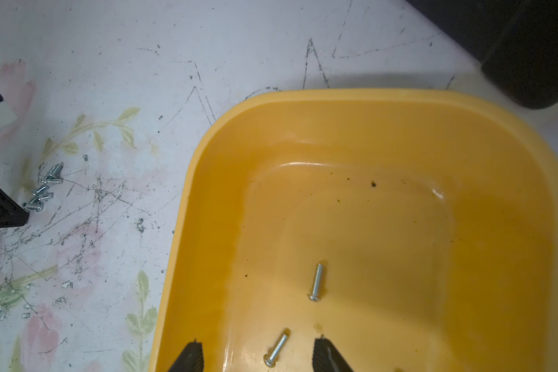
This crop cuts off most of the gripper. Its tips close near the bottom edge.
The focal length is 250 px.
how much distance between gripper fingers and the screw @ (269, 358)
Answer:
about 90 mm
